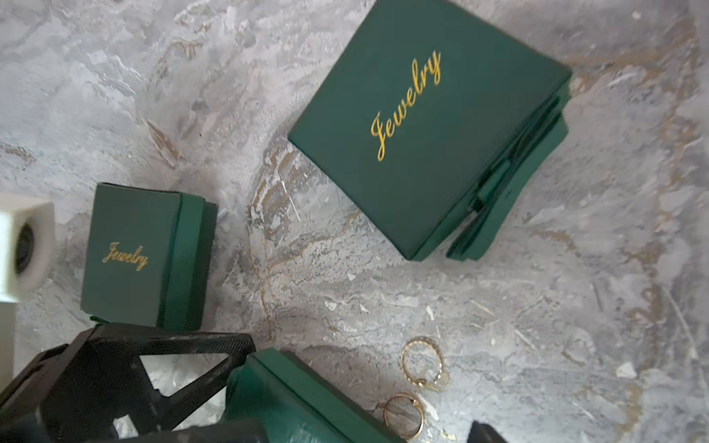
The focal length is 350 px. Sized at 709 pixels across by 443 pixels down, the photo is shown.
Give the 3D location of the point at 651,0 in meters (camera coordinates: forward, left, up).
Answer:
(0.154, -0.122, 0.084)

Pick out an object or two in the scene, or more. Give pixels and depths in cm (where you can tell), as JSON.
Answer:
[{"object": "rings", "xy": [423, 363]}, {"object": "small green box", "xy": [140, 256], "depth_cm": 21.1}, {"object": "larger green box", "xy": [430, 109], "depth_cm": 14.8}]

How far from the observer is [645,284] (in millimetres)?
140

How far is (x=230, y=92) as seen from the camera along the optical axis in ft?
0.80

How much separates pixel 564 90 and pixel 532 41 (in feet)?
0.16

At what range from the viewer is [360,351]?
18.2 centimetres

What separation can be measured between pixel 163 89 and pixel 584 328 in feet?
1.02

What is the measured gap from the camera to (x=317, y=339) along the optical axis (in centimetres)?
19.4

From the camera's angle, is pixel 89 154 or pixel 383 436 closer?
pixel 383 436

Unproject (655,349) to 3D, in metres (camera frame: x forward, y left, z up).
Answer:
(0.136, -0.117, -0.047)

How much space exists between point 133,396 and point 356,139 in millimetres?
163

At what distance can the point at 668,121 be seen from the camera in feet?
0.48

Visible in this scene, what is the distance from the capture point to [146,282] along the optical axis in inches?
8.08

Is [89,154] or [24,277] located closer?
[24,277]

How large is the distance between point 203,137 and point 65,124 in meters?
0.19

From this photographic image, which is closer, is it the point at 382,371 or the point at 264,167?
the point at 382,371

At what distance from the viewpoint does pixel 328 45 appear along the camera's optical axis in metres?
0.22

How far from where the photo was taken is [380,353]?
0.584ft
